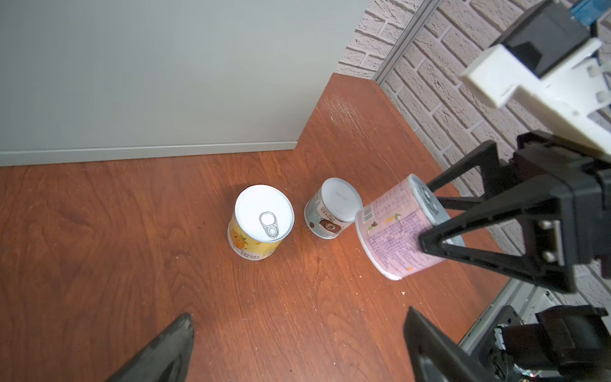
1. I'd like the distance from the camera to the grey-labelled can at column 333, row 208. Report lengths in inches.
12
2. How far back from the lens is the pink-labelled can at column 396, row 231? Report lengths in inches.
7
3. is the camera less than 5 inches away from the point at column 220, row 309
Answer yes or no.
No
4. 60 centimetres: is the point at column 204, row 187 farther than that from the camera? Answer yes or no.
No
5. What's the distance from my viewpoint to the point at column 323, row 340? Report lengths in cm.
28
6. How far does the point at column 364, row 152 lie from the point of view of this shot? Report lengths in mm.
542
